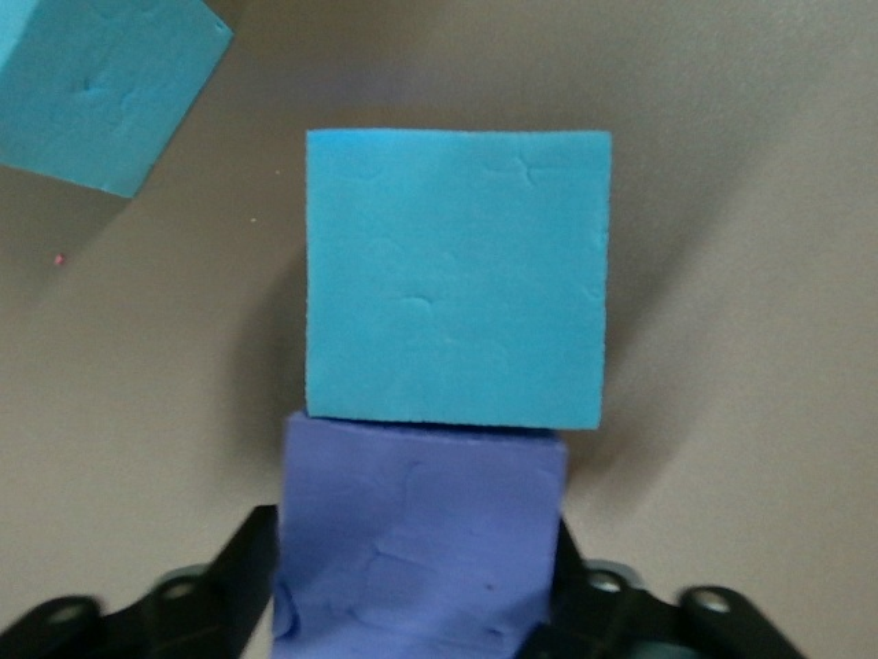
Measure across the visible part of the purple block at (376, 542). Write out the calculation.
True size ≈ 5.7 cm
Endpoints: (279, 534), (554, 558)
Size in the image = sqrt((554 - 279)^2 + (558 - 534)^2) = 276 px
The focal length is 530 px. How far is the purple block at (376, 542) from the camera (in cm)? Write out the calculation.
Depth = focal length * true size / size in the image = 530 * 5.7 / 276 = 10.9 cm
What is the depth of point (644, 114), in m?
0.152
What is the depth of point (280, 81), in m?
0.160
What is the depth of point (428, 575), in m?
0.108
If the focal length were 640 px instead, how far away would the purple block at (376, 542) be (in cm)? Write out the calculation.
Depth = focal length * true size / size in the image = 640 * 5.7 / 276 = 13.2 cm
